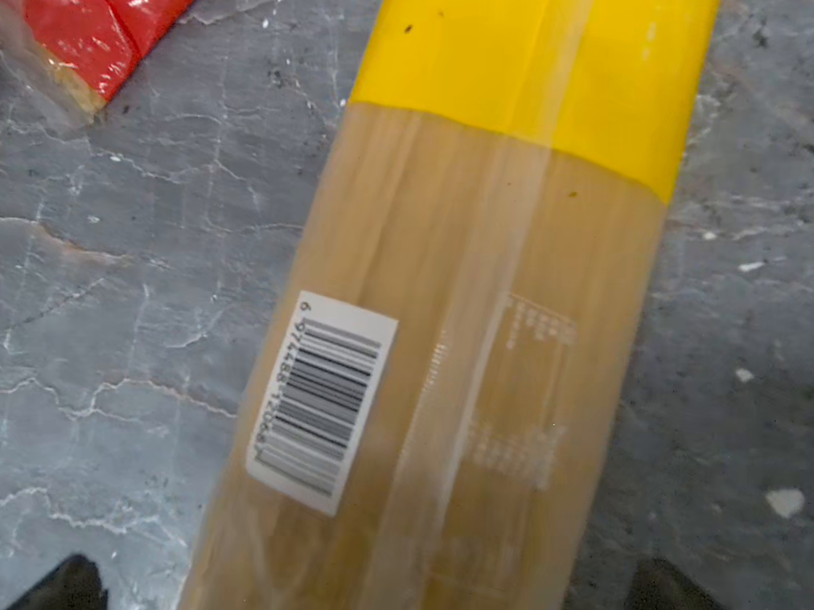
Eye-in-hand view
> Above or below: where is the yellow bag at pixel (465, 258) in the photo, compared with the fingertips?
Above
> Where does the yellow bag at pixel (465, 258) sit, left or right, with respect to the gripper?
Right
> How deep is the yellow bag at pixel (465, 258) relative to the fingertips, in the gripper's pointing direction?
4.3cm
